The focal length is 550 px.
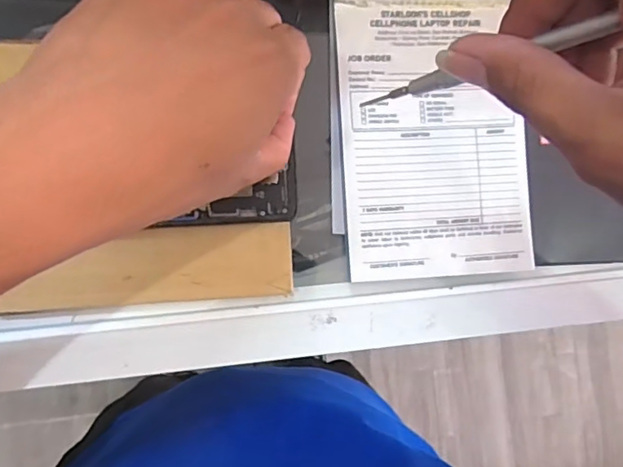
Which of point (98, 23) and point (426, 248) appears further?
point (426, 248)

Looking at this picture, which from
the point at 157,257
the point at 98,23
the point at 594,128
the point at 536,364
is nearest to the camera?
the point at 594,128

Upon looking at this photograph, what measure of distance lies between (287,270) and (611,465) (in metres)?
1.521

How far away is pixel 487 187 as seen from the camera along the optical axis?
309 millimetres

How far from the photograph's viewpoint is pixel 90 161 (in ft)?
0.588

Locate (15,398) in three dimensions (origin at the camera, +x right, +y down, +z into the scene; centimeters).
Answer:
(-68.8, 38.5, 127.7)

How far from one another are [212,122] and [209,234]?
0.346 feet

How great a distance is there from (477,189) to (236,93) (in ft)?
0.534

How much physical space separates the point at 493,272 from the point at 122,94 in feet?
0.718

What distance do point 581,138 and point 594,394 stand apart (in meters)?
1.505

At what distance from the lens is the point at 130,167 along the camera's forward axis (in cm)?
18.6

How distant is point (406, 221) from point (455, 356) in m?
1.183

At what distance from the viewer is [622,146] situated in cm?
16.1

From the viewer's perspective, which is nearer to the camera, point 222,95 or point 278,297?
point 222,95

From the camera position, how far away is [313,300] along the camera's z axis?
30.2 cm

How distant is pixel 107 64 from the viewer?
0.182 m

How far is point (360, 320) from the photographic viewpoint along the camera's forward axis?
0.301 meters

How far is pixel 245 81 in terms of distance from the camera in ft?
0.674

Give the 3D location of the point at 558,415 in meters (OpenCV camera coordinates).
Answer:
(0.664, 0.488, 1.427)

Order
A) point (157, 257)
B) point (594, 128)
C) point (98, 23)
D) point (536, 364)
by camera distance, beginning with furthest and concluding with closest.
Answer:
1. point (536, 364)
2. point (157, 257)
3. point (98, 23)
4. point (594, 128)

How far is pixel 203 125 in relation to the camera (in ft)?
0.645

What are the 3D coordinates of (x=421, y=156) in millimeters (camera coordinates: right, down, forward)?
(62, -43, 308)
